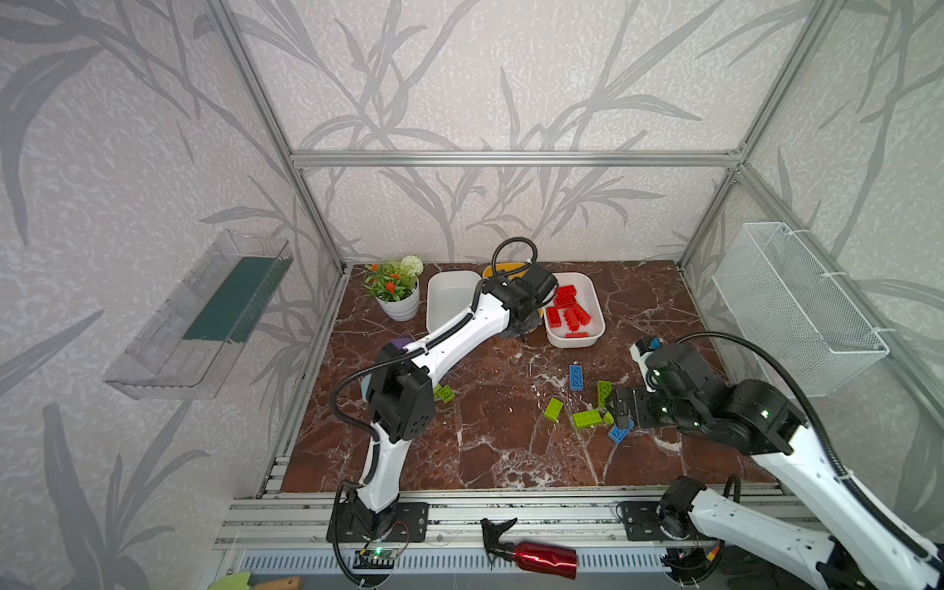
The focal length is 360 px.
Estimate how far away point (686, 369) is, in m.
0.477
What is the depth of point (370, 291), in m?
0.972
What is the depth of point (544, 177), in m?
1.032
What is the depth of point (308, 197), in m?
1.033
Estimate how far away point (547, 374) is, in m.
0.970
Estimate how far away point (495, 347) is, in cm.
102.8
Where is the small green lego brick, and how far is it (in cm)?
(552, 411), 89.5 cm
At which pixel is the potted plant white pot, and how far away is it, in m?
(395, 284), 0.976 m
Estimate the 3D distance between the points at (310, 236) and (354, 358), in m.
0.408
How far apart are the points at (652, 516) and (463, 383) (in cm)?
51.1
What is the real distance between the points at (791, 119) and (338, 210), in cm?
119.9
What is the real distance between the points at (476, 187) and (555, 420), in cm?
67.3
